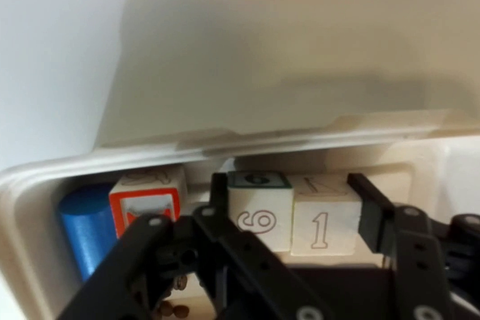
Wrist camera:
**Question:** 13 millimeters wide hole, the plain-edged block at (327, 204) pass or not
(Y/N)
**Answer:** N

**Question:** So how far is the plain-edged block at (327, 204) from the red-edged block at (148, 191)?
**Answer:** 77 millimeters

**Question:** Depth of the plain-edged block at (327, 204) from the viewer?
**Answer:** 142 millimeters

